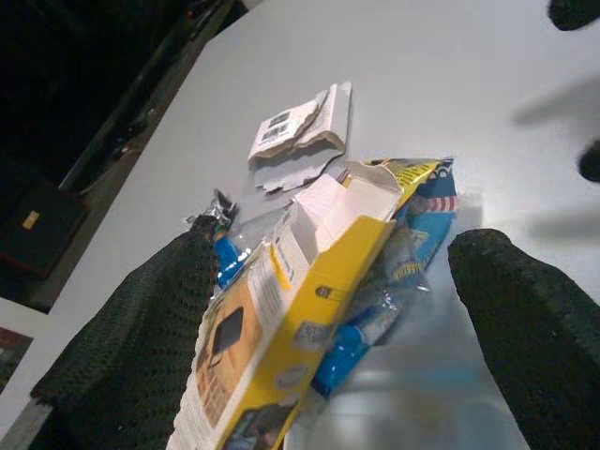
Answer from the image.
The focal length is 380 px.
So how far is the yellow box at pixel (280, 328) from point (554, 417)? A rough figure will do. Roughly 89 millimeters.
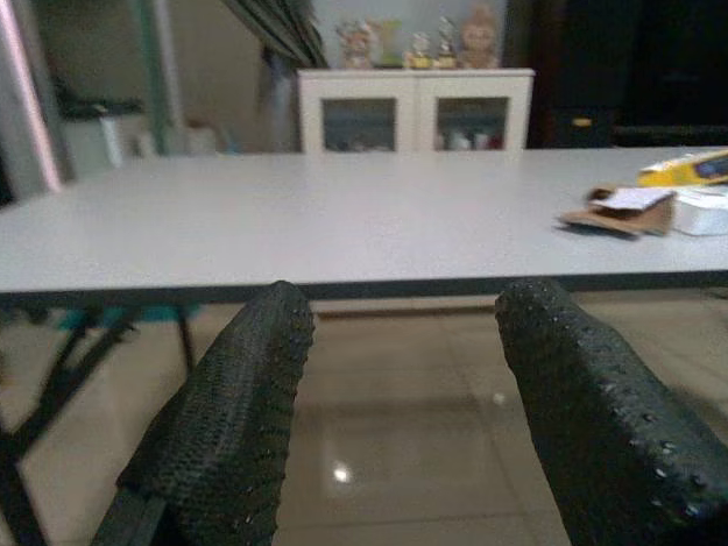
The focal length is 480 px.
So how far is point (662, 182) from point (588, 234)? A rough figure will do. Roughly 209 millimeters.
